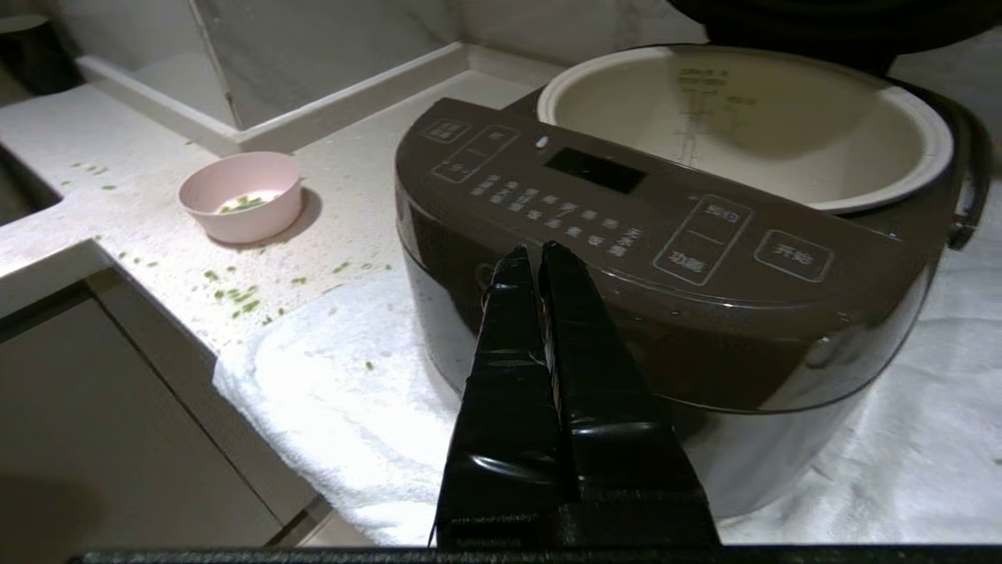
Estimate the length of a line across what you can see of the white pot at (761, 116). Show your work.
Real size ≈ 22.8 cm
Opposite edges: (588, 61), (939, 173)
Size in pixels = √((939 - 588)² + (173 - 61)²) = 368 px
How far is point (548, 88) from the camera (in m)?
0.339
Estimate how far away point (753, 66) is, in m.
0.383
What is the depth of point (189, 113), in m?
0.639
